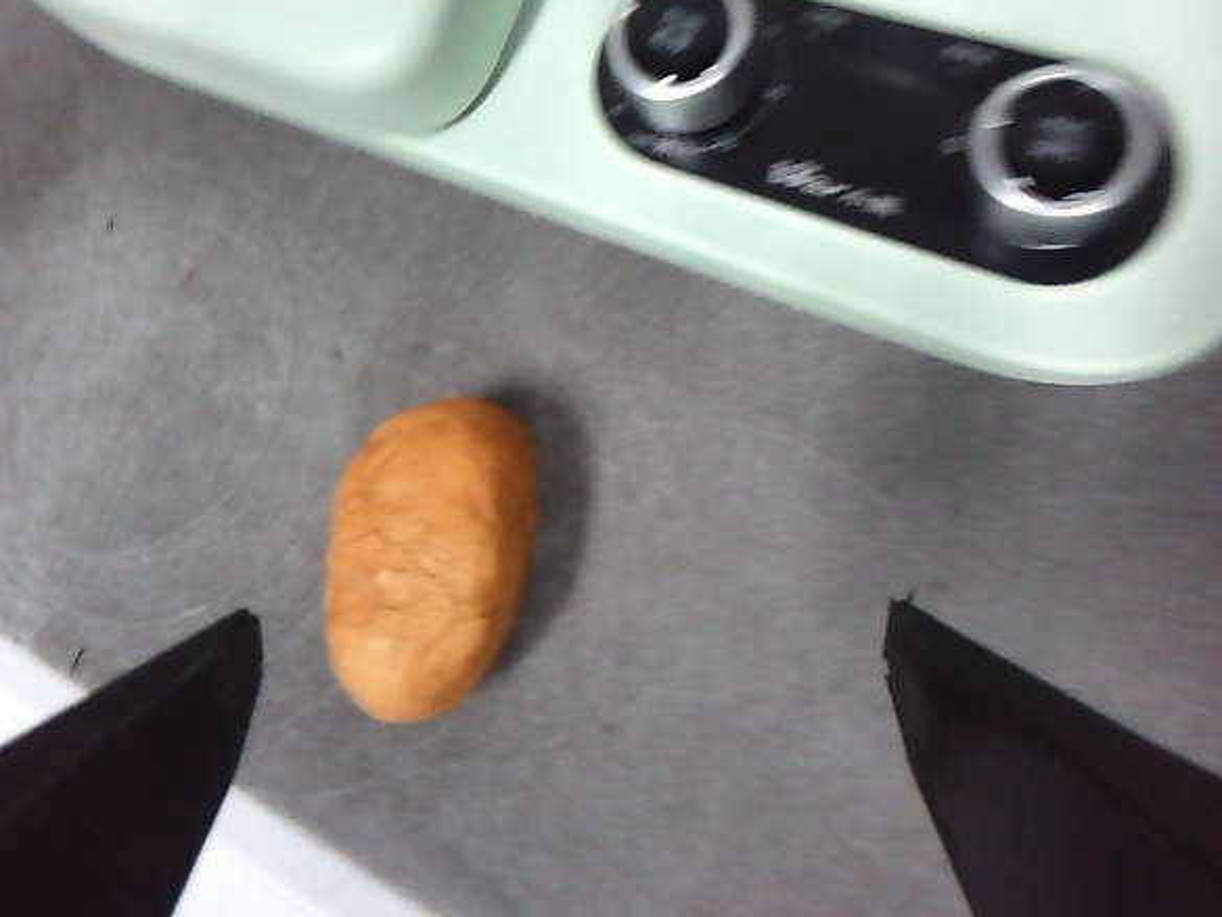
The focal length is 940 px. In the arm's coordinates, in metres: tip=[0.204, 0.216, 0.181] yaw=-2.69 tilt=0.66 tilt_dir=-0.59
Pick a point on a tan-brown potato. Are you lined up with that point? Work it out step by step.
Tan-brown potato: at (432, 560)
Where the gripper would land, going straight down: (772, 616)
Offset right in the image ≈ -0.081 m
Offset up in the image ≈ 0.014 m
Image right, in the arm's axes = (cos(yaw), sin(yaw)) = (cos(-2.69), sin(-2.69)) = (-0.900, -0.436)
Image up, in the arm's axes = (-sin(yaw), cos(yaw)) = (0.436, -0.900)
Move = offset right · image right + offset up · image up = -0.081 · (-0.900, -0.436) + 0.014 · (0.436, -0.900) = (0.079, 0.023) m
Goal = tip + move = (0.204, 0.216) + (0.079, 0.023) = (0.283, 0.239) m
Distance to move = √(0.079² + 0.023²) = 0.082 m
Lined up (within 0.02 m)? 0.082 ≥ 0.02, so no
